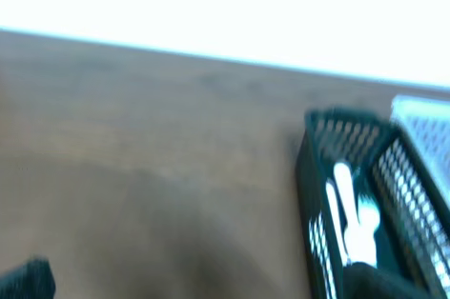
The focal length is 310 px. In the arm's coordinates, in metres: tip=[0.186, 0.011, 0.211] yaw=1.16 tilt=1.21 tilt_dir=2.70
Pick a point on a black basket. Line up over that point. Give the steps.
Black basket: at (424, 250)
Where the gripper would land: below the image
Error right in the image ≈ 0.256 m
Error up in the image ≈ 0.111 m
Image right, in the arm's axes = (cos(yaw), sin(yaw)) = (cos(1.16), sin(1.16)) = (0.399, 0.917)
Image up, in the arm's axes = (-sin(yaw), cos(yaw)) = (-0.917, 0.399)
Move = error right * image right + error up * image up = 0.256 * (0.399, 0.917) + 0.111 * (-0.917, 0.399) = (0.000, 0.279) m
Goal = tip + move = (0.186, 0.011) + (0.000, 0.279) = (0.186, 0.290) m
Distance to move = sqrt(0.000^2 + 0.279^2) = 0.279 m
Lined up before moving (within 0.02 m)? 0.279 >= 0.02, so no
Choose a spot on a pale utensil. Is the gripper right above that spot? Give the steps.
Pale utensil: at (358, 240)
Where the gripper would land: below the image
Error right in the image ≈ 0.213 m
Error up in the image ≈ 0.141 m
Image right, in the arm's axes = (cos(yaw), sin(yaw)) = (cos(1.16), sin(1.16)) = (0.399, 0.917)
Image up, in the arm's axes = (-sin(yaw), cos(yaw)) = (-0.917, 0.399)
Move = error right * image right + error up * image up = 0.213 * (0.399, 0.917) + 0.141 * (-0.917, 0.399) = (-0.044, 0.252) m
Goal = tip + move = (0.186, 0.011) + (-0.044, 0.252) = (0.142, 0.263) m
Distance to move = sqrt((-0.044)^2 + 0.252^2) = 0.256 m
Lined up (within 0.02 m)? 0.256 >= 0.02, so no
